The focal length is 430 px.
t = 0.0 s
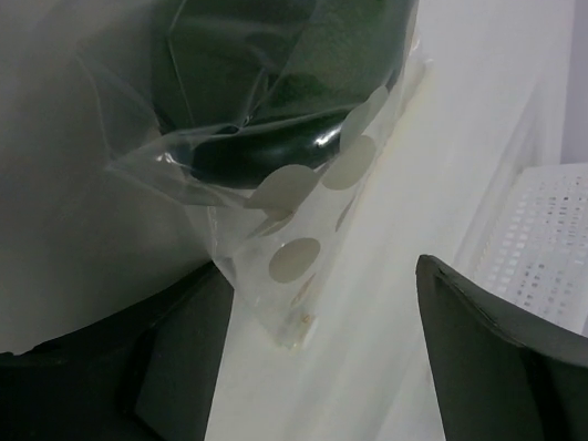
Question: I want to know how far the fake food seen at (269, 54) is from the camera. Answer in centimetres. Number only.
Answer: 7.8

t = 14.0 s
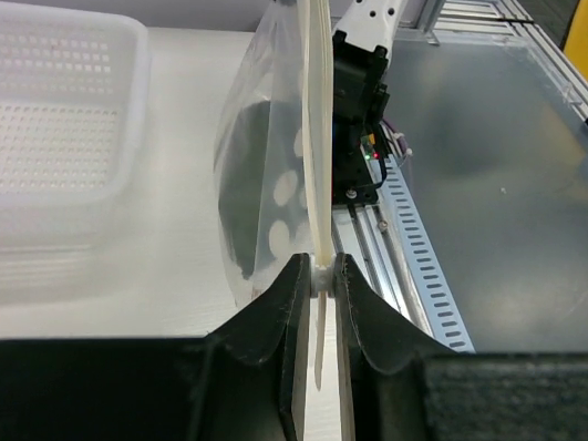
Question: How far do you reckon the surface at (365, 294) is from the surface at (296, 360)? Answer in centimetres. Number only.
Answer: 2.4

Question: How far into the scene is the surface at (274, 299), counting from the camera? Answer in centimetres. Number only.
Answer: 10.2

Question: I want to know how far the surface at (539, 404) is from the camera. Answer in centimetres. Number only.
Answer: 3.0

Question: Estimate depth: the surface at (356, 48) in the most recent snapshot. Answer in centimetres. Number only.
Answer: 43.7

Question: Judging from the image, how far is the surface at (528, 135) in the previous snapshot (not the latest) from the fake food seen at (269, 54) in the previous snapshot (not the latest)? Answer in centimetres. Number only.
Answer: 49.6

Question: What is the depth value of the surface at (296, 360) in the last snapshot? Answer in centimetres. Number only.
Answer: 9.2

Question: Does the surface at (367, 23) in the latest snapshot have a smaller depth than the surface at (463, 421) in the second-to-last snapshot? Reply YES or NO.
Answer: NO

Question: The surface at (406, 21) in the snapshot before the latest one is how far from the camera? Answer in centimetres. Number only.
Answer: 9.2

